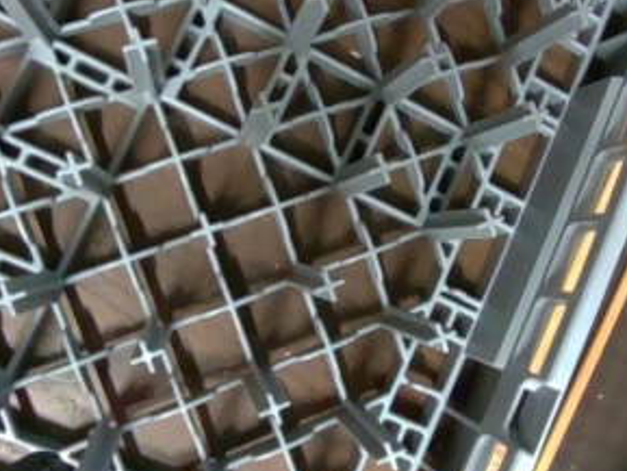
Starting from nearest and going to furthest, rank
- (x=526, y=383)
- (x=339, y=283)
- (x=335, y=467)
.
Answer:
(x=526, y=383)
(x=339, y=283)
(x=335, y=467)

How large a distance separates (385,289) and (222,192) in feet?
0.325

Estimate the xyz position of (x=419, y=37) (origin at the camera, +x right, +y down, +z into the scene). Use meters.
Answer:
(0.059, -0.109, 0.384)

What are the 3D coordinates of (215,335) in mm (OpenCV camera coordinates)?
(-48, 50, 363)

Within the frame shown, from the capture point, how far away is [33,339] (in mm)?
346

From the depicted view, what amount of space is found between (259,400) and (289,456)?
36 mm

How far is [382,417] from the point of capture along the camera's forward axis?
1.201 ft

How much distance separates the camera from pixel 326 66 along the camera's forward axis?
37.0cm

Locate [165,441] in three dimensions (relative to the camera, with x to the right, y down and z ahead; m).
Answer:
(-0.072, 0.102, 0.358)

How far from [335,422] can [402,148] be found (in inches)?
5.79

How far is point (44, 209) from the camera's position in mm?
349

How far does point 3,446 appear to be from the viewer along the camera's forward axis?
13.40 inches

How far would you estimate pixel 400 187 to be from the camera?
37.8 cm

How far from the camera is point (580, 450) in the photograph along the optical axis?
39.6 cm

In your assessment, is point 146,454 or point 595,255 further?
point 146,454

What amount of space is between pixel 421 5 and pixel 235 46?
10.1 centimetres

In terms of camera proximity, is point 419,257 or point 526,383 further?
point 419,257

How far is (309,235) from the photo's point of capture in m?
0.373

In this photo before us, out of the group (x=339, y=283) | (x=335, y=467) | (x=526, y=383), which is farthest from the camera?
(x=335, y=467)

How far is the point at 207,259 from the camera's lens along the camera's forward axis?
0.362 m

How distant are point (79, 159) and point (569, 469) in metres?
0.315

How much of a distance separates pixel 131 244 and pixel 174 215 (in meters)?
0.025

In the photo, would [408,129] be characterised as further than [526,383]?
Yes
